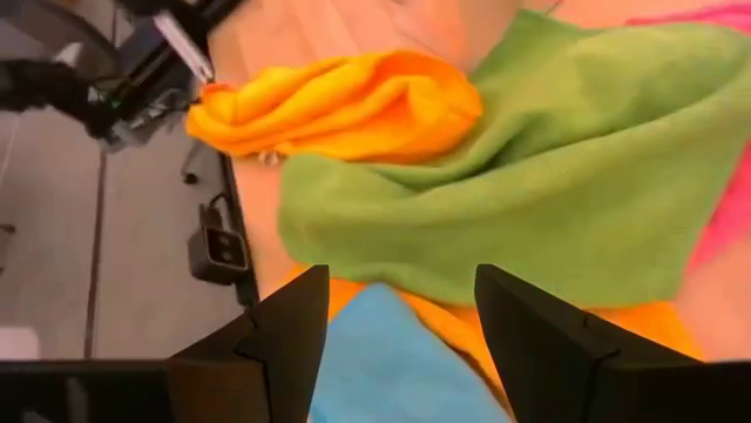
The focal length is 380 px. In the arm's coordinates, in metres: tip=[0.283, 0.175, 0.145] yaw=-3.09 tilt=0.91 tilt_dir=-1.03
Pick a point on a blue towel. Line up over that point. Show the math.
Blue towel: pixel (394, 380)
Spot straight below the gripper: (511, 328)
Offset right in the picture ≈ -0.072 m
Offset up in the picture ≈ -0.026 m
Picture right, in the arm's axes = (cos(yaw), sin(yaw)) = (cos(-3.09), sin(-3.09)) = (-0.999, -0.052)
Picture up, in the arm's axes = (-sin(yaw), cos(yaw)) = (0.052, -0.999)
Move = offset right × picture right + offset up × picture up = -0.072 × (-0.999, -0.052) + (-0.026) × (0.052, -0.999) = (0.071, 0.030) m
Target = tip + move = (0.283, 0.175) + (0.071, 0.030) = (0.354, 0.205) m
Distance to move = √(0.071² + 0.030²) = 0.077 m
Lined up to begin with (within 0.02 m)? 0.077 ≥ 0.02, so no
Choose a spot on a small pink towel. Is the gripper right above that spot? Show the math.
Small pink towel: pixel (729, 225)
Spot straight below the gripper: (511, 328)
Offset right in the picture ≈ 0.113 m
Offset up in the picture ≈ 0.047 m
Picture right, in the arm's axes = (cos(yaw), sin(yaw)) = (cos(-3.09), sin(-3.09)) = (-0.999, -0.052)
Picture up, in the arm's axes = (-sin(yaw), cos(yaw)) = (0.052, -0.999)
Move = offset right × picture right + offset up × picture up = 0.113 × (-0.999, -0.052) + 0.047 × (0.052, -0.999) = (-0.110, -0.053) m
Target = tip + move = (0.283, 0.175) + (-0.110, -0.053) = (0.173, 0.122) m
Distance to move = √((-0.110)² + (-0.053)²) = 0.122 m
Lined up (within 0.02 m)? 0.122 ≥ 0.02, so no
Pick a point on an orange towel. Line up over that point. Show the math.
Orange towel: pixel (384, 107)
Spot straight below the gripper: (511, 328)
Offset right in the picture ≈ -0.083 m
Offset up in the picture ≈ 0.194 m
Picture right, in the arm's axes = (cos(yaw), sin(yaw)) = (cos(-3.09), sin(-3.09)) = (-0.999, -0.052)
Picture up, in the arm's axes = (-sin(yaw), cos(yaw)) = (0.052, -0.999)
Move = offset right × picture right + offset up × picture up = -0.083 × (-0.999, -0.052) + 0.194 × (0.052, -0.999) = (0.093, -0.189) m
Target = tip + move = (0.283, 0.175) + (0.093, -0.189) = (0.376, -0.014) m
Distance to move = √(0.093² + (-0.189)²) = 0.211 m
Lined up to begin with (within 0.02 m)? 0.211 ≥ 0.02, so no
